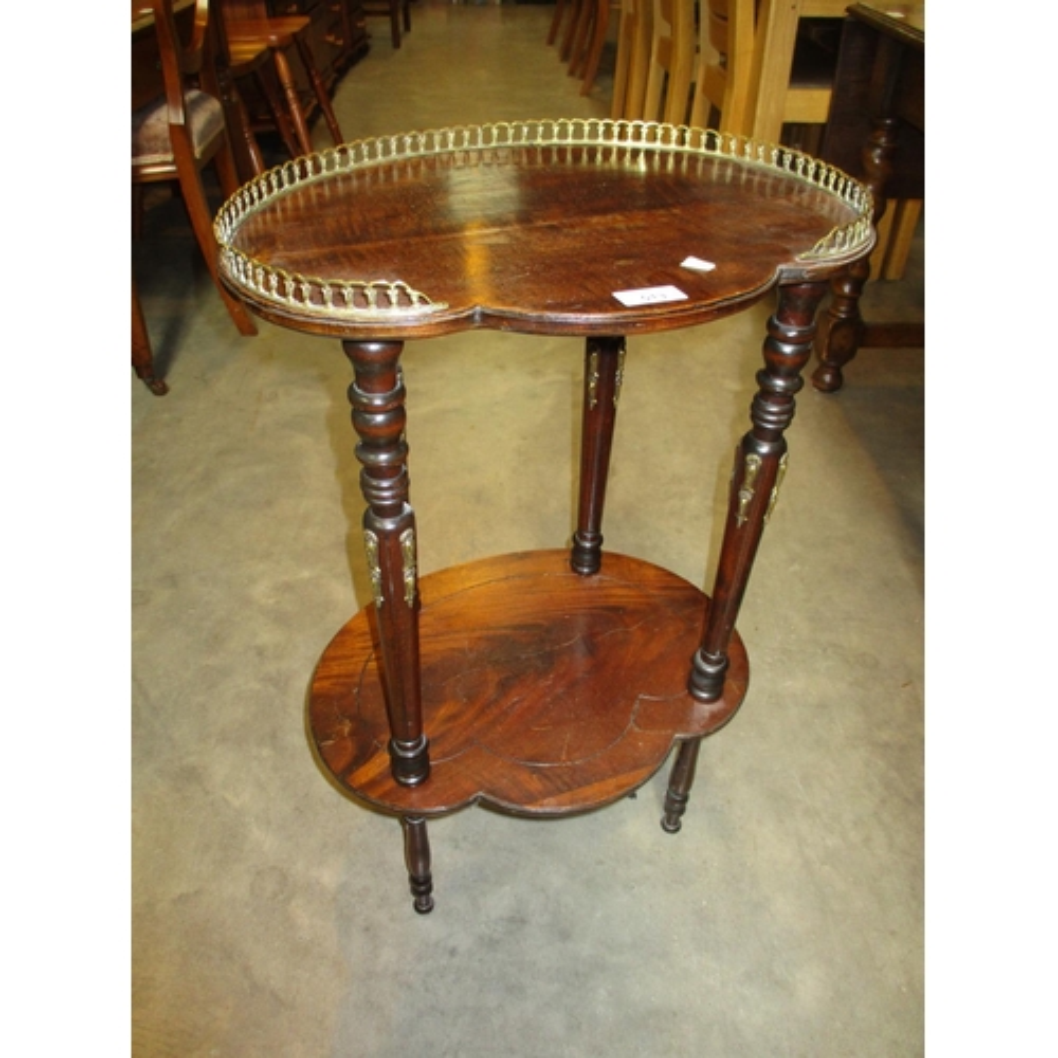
Width of the turned wooden leg at (x=390, y=544) please. (in meters) Just the number.
0.04

Which lies at a shorter distance from the camera: the lower oval shelf or the mahogany table top?
mahogany table top

Is the turned wooden leg at (x=390, y=544) nearer the camera than the chair leg at (x=208, y=225), or is it the reverse?
turned wooden leg

Which one's longer overall, the turned wooden leg at (x=390, y=544) or the lower oval shelf?
lower oval shelf

